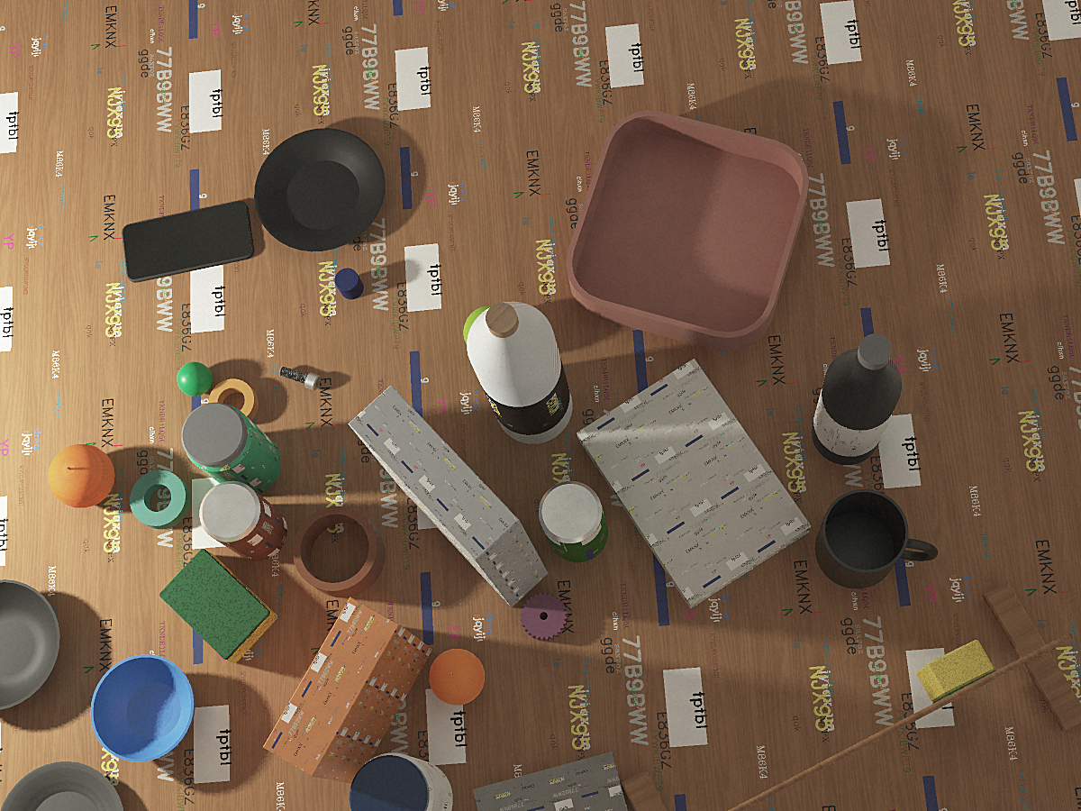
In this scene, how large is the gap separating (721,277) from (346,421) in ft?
1.511

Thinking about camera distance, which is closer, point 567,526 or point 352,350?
point 567,526

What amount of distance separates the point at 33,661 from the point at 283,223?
57.6 cm

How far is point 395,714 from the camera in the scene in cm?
169.6

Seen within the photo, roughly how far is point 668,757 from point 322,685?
390mm

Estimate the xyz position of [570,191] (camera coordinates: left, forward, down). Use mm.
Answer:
(-36, 1846, -252)

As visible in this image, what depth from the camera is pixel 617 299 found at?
5.907ft

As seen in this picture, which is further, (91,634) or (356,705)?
(91,634)

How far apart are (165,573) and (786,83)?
920 mm

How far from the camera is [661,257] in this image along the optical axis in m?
1.809

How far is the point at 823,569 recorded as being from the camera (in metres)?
1.685

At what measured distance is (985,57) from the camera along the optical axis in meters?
1.842

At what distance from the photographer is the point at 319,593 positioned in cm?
174.4

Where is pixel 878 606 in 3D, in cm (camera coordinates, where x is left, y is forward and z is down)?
(-36.3, 168.1, 21.6)

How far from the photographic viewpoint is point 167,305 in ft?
6.089

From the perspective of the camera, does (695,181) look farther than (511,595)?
Yes

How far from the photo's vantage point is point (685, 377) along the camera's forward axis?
1738 millimetres
